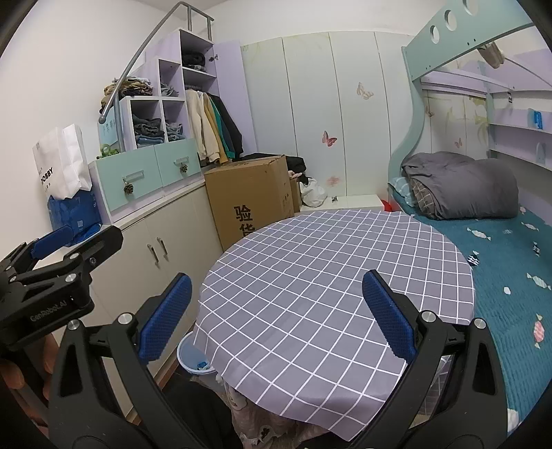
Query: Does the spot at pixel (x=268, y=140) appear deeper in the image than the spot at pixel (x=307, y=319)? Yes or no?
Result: yes
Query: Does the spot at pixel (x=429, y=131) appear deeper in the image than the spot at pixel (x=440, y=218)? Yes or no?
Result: yes
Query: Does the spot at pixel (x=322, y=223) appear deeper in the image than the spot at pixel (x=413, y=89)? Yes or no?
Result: no
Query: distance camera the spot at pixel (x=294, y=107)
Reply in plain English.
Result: Looking through the camera, the spot at pixel (x=294, y=107) is about 5.3 ft away.
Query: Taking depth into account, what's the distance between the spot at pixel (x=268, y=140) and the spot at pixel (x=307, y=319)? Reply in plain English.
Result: The distance separating the spot at pixel (x=268, y=140) and the spot at pixel (x=307, y=319) is roughly 5.5 ft.
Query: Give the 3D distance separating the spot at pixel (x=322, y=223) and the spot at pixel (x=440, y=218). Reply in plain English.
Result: Straight-line distance, the spot at pixel (x=322, y=223) to the spot at pixel (x=440, y=218): 3.0 ft.
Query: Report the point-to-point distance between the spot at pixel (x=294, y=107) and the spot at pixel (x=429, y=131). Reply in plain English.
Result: The segment joining the spot at pixel (x=294, y=107) and the spot at pixel (x=429, y=131) has a length of 3.8 ft.
